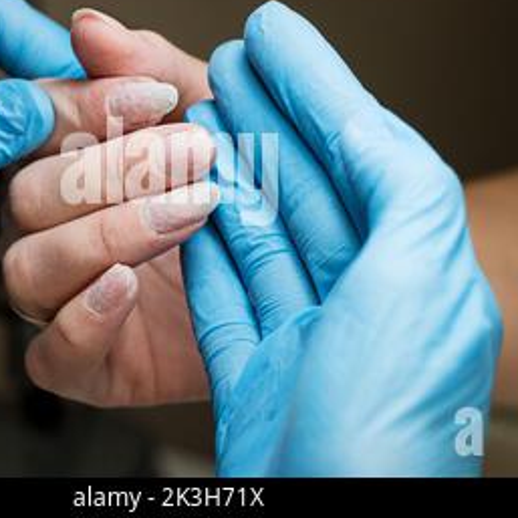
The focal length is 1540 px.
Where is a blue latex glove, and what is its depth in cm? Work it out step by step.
Position in the image: (337, 279)
Opposite edges: (273, 5), (381, 472)
Size in pixels = sqrt((381 - 273)^2 + (472 - 5)^2) = 479 px
Real size: about 14.5 cm
Distance from the camera = focal length * real size / size in pixels = 1540 * 14.5 / 479 = 46.6 cm
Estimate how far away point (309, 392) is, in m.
0.44
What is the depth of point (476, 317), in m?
0.44
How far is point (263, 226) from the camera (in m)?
0.52
